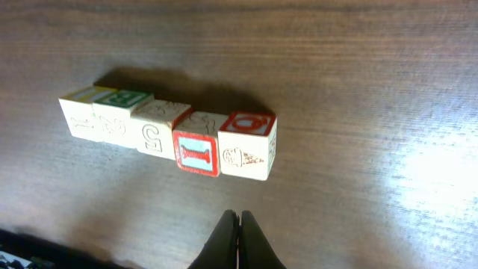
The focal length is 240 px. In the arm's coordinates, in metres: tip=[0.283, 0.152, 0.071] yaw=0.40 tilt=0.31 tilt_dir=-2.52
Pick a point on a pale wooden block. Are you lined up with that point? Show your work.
Pale wooden block: pixel (75, 101)
Spot straight below the gripper: (264, 155)
Offset right in the picture ≈ -0.132 m
Offset up in the picture ≈ 0.017 m
Picture right, in the arm's axes = (cos(yaw), sin(yaw)) = (cos(0.40), sin(0.40)) = (0.921, 0.389)
Picture up, in the arm's axes = (-sin(yaw), cos(yaw)) = (-0.389, 0.921)
Move = offset right × picture right + offset up × picture up = -0.132 × (0.921, 0.389) + 0.017 × (-0.389, 0.921) = (-0.128, -0.036) m
New position = tip + move = (0.283, 0.152) + (-0.128, -0.036) = (0.155, 0.116) m
Distance to move = √((-0.128)² + (-0.036)²) = 0.133 m
Lined up (within 0.02 m)? 0.133 ≥ 0.02, so no
